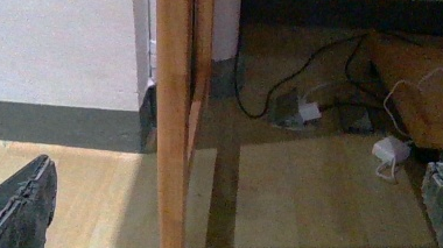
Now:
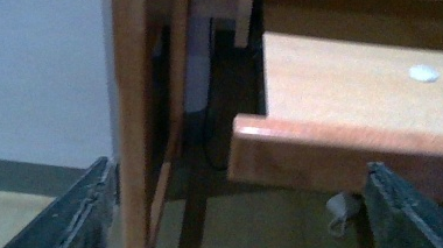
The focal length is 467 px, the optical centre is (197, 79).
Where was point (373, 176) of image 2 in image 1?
on the gripper
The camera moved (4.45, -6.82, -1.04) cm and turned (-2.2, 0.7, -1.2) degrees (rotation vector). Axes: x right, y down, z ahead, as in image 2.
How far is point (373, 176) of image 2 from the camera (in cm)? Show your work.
In image 1: it moves with the camera, so can't triangulate
Estimated depth ≈ 9.4 cm
